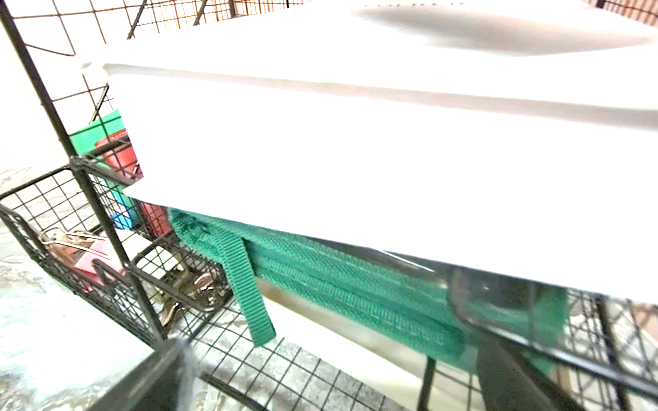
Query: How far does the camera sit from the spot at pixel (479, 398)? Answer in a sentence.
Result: In camera coordinates, the spot at pixel (479, 398) has a depth of 0.125 m.
